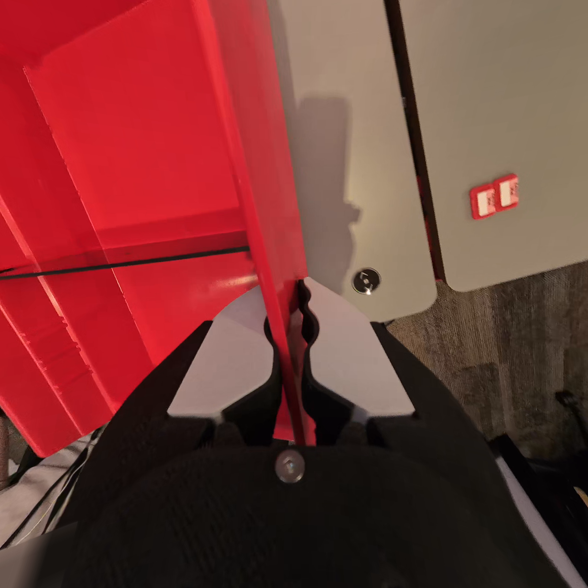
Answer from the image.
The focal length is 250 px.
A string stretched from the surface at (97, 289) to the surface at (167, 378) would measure 7.3 in.
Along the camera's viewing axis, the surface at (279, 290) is 3.6 in out.
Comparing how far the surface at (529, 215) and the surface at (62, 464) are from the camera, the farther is the surface at (62, 464).
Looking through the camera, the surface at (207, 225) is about 7.0 in away.
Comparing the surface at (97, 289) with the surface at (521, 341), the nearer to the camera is the surface at (97, 289).
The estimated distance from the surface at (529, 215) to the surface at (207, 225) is 13.8 in.
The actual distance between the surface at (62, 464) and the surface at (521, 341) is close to 61.7 in.
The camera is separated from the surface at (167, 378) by 2.9 in.
